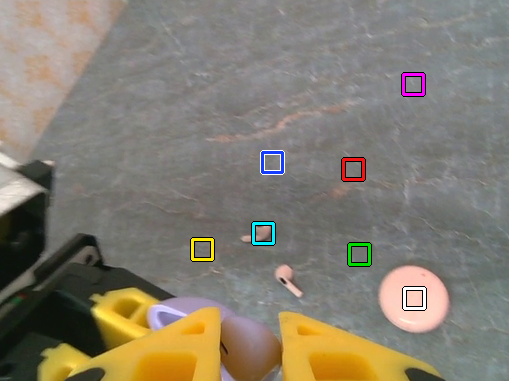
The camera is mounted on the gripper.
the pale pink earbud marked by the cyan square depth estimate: 36.1 cm.
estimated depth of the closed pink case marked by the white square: 27.1 cm.
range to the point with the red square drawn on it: 35.9 cm.
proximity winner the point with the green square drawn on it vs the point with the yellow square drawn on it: The point with the green square drawn on it.
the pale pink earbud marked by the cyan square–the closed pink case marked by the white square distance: 14.8 cm.
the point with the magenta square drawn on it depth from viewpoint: 37.3 cm.
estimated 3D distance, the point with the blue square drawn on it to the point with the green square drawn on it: 14.0 cm.
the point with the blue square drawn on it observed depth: 40.3 cm.
